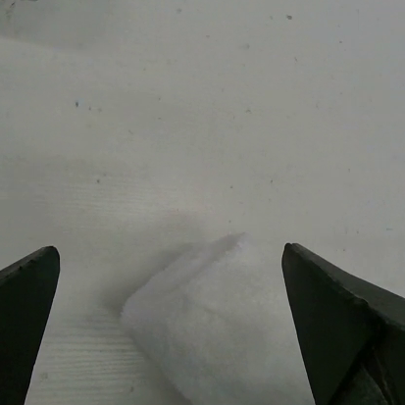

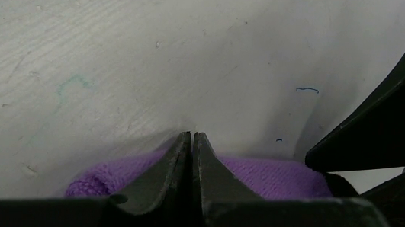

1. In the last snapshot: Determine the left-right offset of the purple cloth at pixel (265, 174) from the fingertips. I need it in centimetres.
right: 4.0 cm
